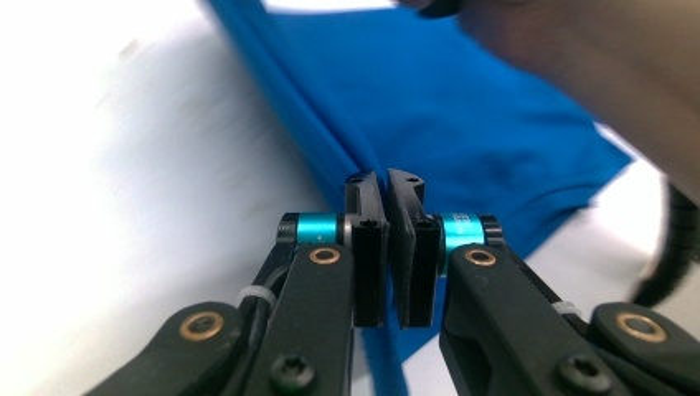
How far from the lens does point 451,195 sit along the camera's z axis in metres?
0.211

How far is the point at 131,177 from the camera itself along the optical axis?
6.06 inches

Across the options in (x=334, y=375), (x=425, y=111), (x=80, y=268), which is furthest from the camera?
(x=425, y=111)

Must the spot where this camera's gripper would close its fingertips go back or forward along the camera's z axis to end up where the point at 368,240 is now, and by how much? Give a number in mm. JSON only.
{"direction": "back", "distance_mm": 27}

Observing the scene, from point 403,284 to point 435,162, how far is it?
0.145 m

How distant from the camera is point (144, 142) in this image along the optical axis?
0.166 meters

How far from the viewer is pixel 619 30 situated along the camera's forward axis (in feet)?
0.366

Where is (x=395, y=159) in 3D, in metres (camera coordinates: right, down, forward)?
(0.027, -0.023, 0.211)

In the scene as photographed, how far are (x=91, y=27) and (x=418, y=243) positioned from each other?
0.718ft

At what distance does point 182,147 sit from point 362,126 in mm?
102

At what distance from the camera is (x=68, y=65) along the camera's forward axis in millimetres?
176

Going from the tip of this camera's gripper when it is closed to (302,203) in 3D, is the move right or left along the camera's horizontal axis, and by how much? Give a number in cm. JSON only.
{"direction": "left", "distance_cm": 3.3}

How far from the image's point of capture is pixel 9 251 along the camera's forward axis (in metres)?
0.125

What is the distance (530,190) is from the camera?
237mm

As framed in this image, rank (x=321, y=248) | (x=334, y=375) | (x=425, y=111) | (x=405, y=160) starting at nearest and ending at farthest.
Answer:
(x=334, y=375) < (x=321, y=248) < (x=405, y=160) < (x=425, y=111)

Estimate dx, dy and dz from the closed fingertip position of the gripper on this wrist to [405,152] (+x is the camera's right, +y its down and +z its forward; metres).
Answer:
(0.023, -0.030, 0.106)

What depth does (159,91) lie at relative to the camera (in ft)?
0.607

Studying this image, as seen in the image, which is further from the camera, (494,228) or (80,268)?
(80,268)

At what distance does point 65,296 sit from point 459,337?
131 mm

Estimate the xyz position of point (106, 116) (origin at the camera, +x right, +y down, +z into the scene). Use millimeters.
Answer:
(-114, -38, 167)

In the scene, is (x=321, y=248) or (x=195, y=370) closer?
(x=195, y=370)

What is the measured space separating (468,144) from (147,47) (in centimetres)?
20.4

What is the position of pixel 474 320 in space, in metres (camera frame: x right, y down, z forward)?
(0.022, 0.022, 0.064)

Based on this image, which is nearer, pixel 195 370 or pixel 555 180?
pixel 195 370

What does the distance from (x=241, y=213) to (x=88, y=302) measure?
0.064 metres

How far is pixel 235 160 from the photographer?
0.176 m

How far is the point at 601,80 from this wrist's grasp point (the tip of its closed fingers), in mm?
89
